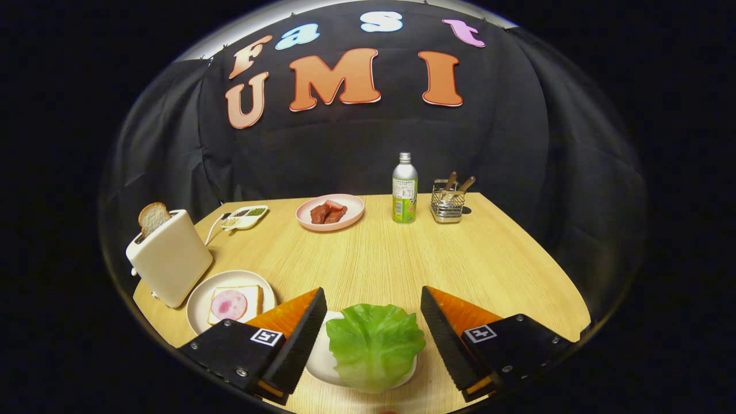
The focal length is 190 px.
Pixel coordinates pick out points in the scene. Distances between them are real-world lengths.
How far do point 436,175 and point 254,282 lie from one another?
2.304ft

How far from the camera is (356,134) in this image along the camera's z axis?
64.5cm

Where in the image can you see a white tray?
[319,360]

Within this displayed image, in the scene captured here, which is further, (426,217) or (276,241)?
(426,217)

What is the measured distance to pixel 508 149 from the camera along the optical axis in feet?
1.893

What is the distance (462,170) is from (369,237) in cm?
50.6

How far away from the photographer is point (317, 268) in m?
0.336

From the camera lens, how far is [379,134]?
2.093ft

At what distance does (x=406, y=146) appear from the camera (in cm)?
65.0

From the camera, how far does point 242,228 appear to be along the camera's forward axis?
467mm

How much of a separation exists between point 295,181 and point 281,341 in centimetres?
81.7

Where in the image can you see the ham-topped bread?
(236, 303)

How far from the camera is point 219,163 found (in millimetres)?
785

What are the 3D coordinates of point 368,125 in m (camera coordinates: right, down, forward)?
(-0.017, -0.378, 0.621)

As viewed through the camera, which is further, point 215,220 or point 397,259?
point 215,220

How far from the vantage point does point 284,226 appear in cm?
48.7

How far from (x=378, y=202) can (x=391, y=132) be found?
0.303 m

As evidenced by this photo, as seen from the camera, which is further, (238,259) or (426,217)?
(426,217)

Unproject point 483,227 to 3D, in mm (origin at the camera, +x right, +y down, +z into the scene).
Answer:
(295, 38, 439)

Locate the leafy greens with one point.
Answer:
(375, 345)
